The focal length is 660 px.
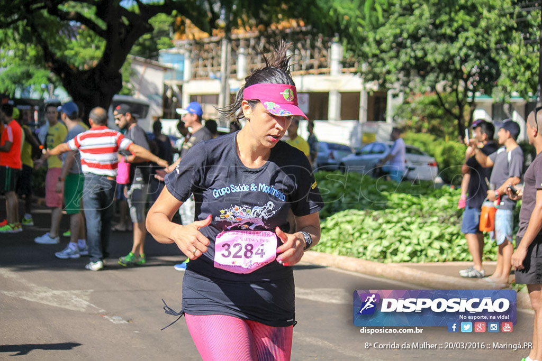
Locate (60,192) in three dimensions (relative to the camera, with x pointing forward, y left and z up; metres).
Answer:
(8.76, 2.81, -0.16)

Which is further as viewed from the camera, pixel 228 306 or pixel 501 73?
pixel 501 73

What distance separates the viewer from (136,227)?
8148 mm

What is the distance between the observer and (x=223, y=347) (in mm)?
2771

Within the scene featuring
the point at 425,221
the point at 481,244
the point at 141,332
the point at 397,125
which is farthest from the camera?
the point at 397,125

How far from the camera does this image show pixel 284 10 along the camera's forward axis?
550 inches

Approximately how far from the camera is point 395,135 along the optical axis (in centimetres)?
1591

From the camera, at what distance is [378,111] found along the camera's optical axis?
45656 millimetres

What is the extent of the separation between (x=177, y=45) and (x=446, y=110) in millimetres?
34563

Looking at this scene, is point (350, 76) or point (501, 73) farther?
point (350, 76)

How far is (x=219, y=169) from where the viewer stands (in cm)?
295

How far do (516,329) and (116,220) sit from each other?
8350mm

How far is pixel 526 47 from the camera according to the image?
20422 millimetres

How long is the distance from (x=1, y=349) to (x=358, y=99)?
42875 mm

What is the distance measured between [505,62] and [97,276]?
19337mm

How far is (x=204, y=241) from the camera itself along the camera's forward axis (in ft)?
8.64

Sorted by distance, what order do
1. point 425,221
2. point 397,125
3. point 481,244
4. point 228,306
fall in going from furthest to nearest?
point 397,125 > point 425,221 > point 481,244 > point 228,306

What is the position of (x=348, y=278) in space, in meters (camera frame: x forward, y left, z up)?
(8.25, -0.97, -1.24)

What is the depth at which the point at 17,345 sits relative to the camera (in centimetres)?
501

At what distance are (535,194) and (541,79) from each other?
198 inches

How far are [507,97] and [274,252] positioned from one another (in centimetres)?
2801

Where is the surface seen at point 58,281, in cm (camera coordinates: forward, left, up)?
(724, 235, -112)

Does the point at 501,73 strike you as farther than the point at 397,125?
No
